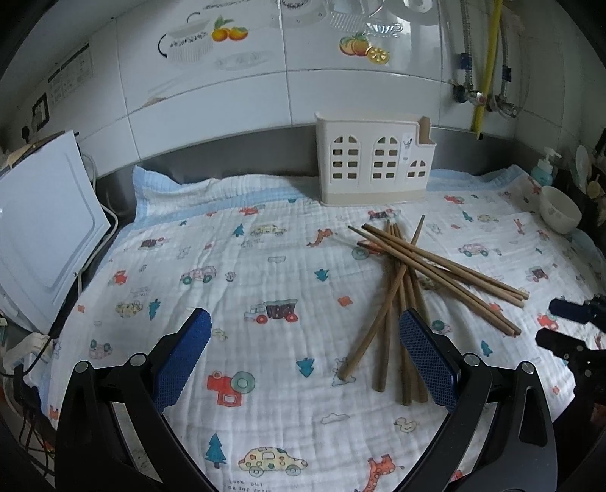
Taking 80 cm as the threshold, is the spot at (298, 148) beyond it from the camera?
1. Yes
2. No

2. No

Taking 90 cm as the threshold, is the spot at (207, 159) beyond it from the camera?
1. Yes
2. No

2. No

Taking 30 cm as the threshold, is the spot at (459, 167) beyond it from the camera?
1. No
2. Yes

2. Yes

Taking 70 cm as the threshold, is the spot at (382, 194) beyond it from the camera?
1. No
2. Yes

1. No

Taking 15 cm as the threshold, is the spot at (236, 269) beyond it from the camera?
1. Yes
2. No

1. Yes

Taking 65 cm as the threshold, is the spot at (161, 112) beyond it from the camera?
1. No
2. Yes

1. No

